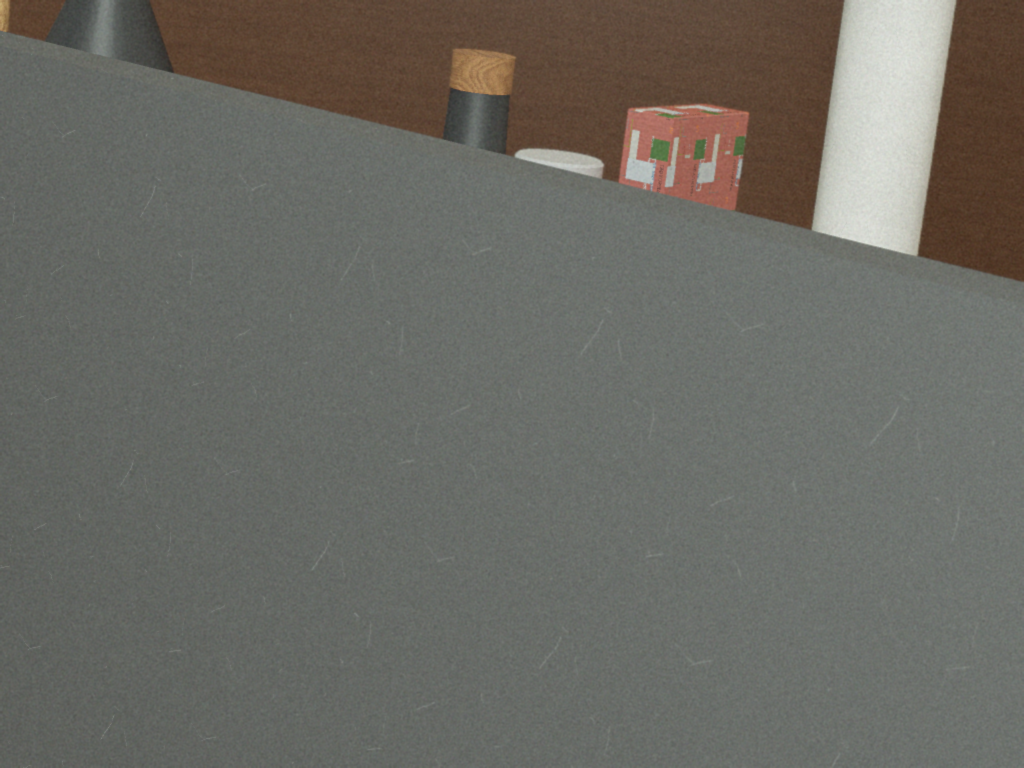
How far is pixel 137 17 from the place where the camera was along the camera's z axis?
1.098 meters

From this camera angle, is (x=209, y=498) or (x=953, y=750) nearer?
(x=953, y=750)

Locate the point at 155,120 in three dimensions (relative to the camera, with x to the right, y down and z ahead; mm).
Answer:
(-86, -64, 517)

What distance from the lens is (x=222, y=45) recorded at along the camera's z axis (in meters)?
4.106

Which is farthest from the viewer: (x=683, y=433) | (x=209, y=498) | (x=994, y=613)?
(x=209, y=498)

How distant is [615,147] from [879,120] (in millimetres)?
3219

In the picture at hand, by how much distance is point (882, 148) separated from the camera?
911 mm

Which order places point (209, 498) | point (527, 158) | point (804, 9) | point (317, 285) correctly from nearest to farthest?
point (317, 285), point (209, 498), point (527, 158), point (804, 9)

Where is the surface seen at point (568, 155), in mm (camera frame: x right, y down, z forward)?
(40, -163, 1534)

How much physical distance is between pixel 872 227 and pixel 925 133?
46 mm

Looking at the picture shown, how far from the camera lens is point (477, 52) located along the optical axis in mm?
1017

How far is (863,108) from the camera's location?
35.86 inches

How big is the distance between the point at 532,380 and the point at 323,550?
0.255ft

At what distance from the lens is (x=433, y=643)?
0.478m

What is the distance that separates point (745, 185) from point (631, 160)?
273.9 centimetres

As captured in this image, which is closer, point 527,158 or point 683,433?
point 683,433

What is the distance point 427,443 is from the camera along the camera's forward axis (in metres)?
0.472

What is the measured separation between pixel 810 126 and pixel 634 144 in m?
2.737

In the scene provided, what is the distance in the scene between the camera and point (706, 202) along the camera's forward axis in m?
1.443

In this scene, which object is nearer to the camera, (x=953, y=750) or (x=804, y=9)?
(x=953, y=750)

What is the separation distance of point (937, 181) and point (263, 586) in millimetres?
3707

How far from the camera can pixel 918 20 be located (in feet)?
2.953

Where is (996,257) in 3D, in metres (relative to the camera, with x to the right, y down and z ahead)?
(0.930, -0.243, 4.118)
